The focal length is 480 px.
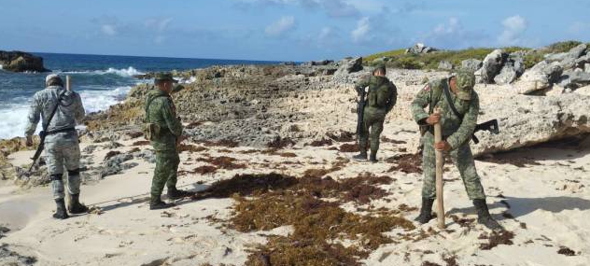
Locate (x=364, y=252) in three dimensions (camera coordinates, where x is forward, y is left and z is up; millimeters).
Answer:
(5720, -829, -1425)

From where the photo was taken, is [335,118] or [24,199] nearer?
[24,199]

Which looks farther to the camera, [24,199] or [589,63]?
[589,63]

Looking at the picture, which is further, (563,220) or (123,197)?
(123,197)

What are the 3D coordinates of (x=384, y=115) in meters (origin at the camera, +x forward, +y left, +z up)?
(10.14, -1.88, 0.37)

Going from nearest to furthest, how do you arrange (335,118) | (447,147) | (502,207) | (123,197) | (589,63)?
(447,147) → (502,207) → (123,197) → (335,118) → (589,63)

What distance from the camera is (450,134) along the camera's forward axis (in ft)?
20.7

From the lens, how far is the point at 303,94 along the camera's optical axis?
23.5m

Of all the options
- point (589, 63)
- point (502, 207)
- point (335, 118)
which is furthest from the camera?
point (589, 63)

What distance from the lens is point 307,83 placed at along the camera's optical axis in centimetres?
2947

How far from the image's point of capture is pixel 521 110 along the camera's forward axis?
34.2ft

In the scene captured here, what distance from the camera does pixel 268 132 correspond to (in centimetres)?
1417

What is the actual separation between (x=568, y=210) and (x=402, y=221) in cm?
241

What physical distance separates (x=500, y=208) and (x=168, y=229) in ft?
15.7

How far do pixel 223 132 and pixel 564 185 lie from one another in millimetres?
9348

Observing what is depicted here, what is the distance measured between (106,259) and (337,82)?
23.4 meters

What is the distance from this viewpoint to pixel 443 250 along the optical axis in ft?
18.7

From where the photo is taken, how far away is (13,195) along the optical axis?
340 inches

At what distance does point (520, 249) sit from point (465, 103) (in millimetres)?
1879

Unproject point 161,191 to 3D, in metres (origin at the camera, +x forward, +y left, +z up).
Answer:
(7.57, 2.13, -0.93)

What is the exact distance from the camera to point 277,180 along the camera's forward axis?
903cm

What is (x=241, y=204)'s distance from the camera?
760 cm

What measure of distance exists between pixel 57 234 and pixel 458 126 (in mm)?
5556
